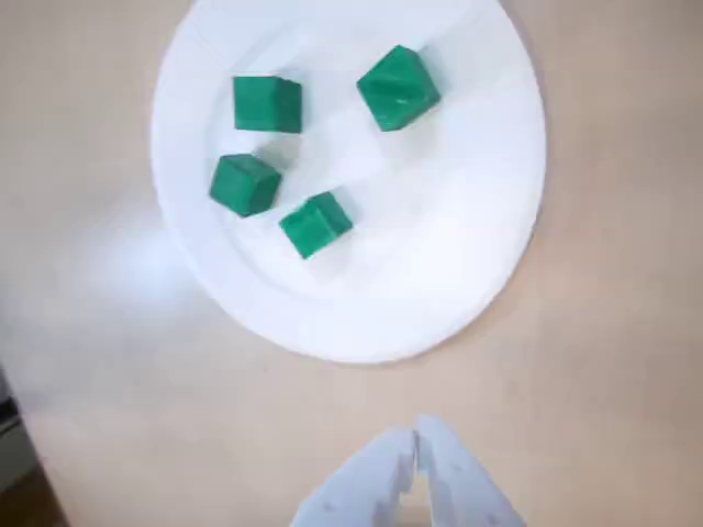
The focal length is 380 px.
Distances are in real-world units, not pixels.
What's the straight distance from the spot at pixel (543, 401) over to the spot at pixel (569, 387)? Answer: Approx. 0.014m.
Depth of the spot at pixel (645, 201) from the viewer? Answer: Approx. 0.163m.
Of the spot at pixel (543, 401) and the spot at pixel (371, 87), which one is farther from the camera? Answer: The spot at pixel (543, 401).
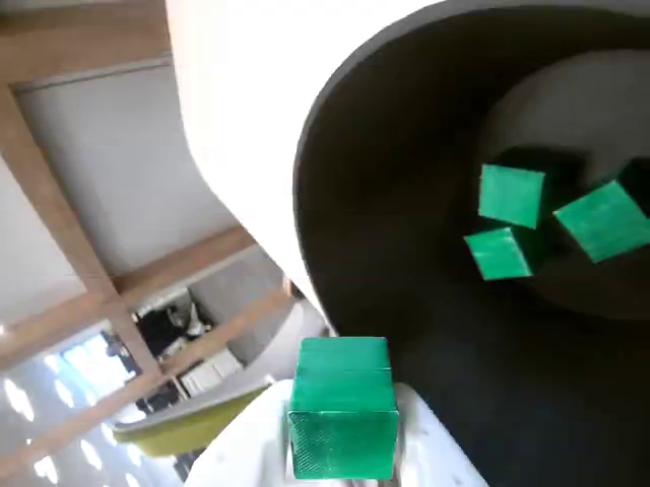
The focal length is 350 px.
What's the straight distance from the spot at pixel (533, 129) over to the spot at pixel (551, 315)? Answer: Approx. 0.087m.
Depth of the spot at pixel (468, 285) from the viewer? Answer: Approx. 0.183m.
Of the spot at pixel (523, 110) and the spot at pixel (551, 315), which one is farther from the camera? Answer: The spot at pixel (551, 315).
